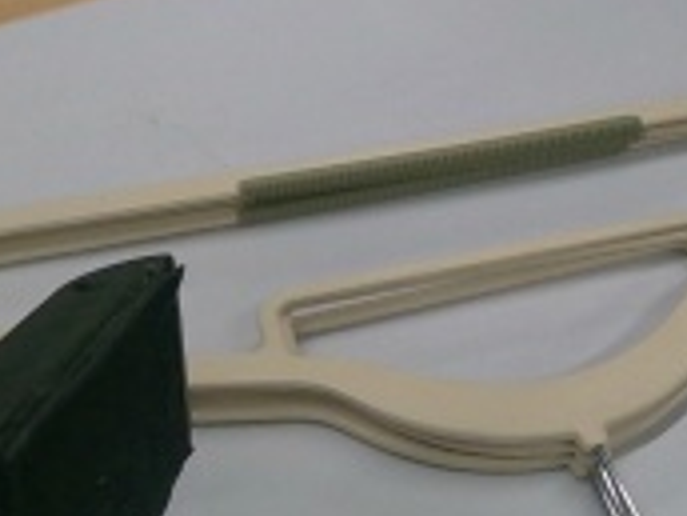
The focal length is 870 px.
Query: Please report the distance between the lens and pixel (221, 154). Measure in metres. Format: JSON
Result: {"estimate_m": 0.329}
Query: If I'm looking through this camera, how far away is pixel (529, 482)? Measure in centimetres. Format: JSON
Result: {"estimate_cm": 23.1}
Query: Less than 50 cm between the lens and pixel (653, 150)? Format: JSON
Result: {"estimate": true}
